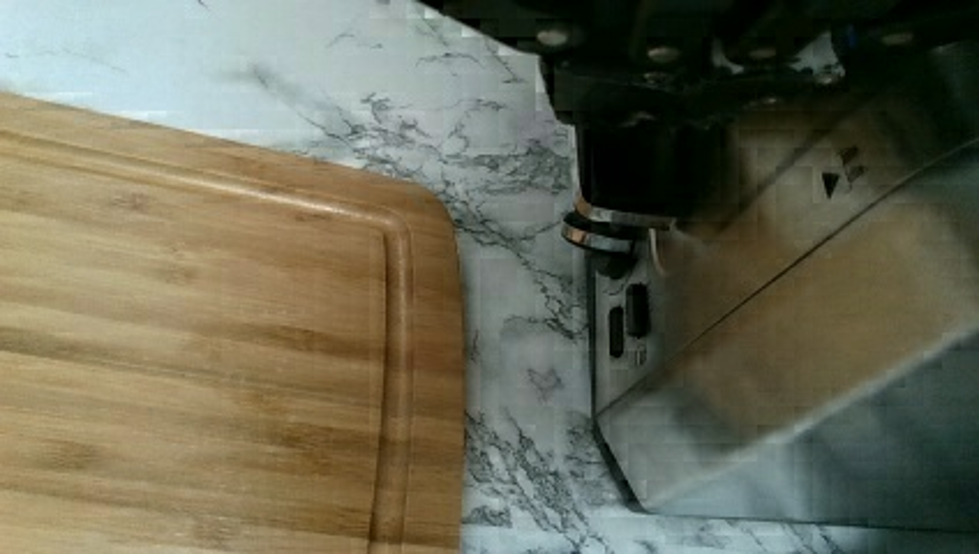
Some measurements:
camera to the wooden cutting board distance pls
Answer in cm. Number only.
21.5
